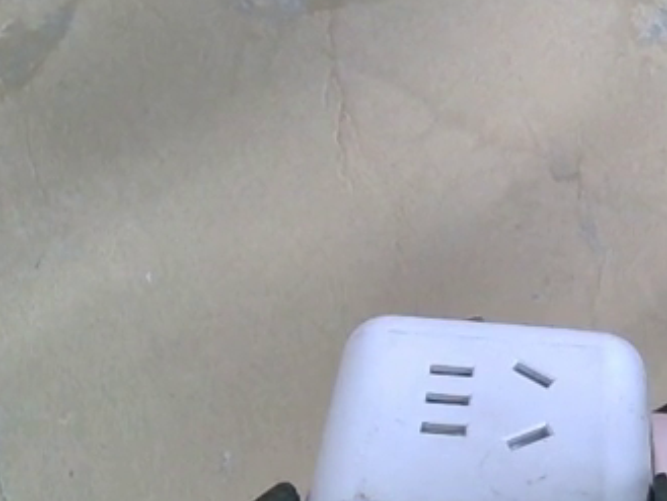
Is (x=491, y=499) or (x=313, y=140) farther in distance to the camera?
(x=313, y=140)

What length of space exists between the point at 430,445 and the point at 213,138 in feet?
0.57

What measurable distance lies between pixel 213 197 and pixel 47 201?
0.150 feet

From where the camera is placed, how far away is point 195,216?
0.29 meters

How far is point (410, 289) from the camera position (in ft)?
0.96

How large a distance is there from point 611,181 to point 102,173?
0.17 meters

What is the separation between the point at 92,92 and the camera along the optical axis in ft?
0.95

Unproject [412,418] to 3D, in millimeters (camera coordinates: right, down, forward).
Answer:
(13, 28, 144)

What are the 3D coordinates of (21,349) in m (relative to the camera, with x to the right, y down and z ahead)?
(-0.084, 0.029, 0.266)

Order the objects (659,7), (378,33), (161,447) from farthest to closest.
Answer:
(659,7), (378,33), (161,447)

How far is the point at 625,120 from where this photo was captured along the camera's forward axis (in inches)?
12.95

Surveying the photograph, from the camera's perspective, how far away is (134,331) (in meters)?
0.27

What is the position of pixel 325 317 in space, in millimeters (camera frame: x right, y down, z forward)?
(-2, 21, 285)

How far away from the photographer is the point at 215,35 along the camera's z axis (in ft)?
0.99

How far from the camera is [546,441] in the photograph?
0.14 m

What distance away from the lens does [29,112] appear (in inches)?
11.21

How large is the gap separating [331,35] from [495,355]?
18.6cm

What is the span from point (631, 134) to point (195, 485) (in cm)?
20.2

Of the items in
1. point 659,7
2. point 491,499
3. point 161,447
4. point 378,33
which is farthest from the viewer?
point 659,7

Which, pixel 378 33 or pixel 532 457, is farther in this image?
pixel 378 33

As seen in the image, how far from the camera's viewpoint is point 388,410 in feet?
0.48

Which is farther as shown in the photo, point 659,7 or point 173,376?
point 659,7
